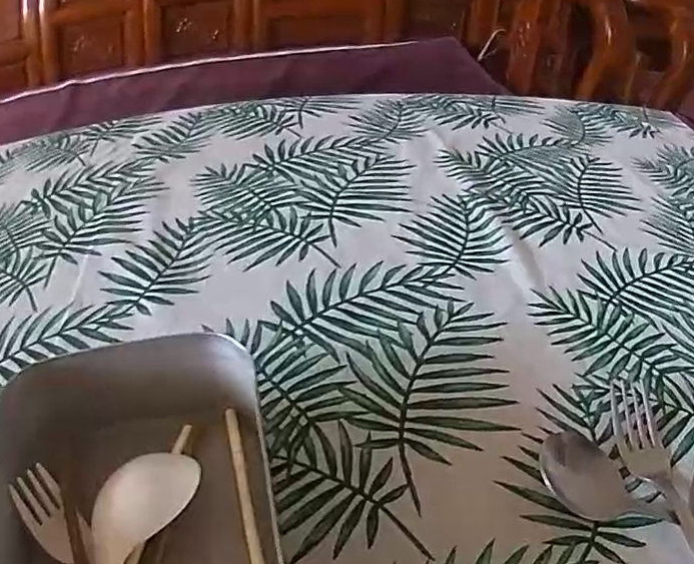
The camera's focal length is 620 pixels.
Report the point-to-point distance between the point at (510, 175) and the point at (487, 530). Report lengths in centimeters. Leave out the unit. 34.8
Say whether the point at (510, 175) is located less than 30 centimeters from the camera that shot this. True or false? False.
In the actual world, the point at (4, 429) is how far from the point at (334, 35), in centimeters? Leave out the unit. 113.2
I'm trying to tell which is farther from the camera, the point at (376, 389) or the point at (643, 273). point at (643, 273)
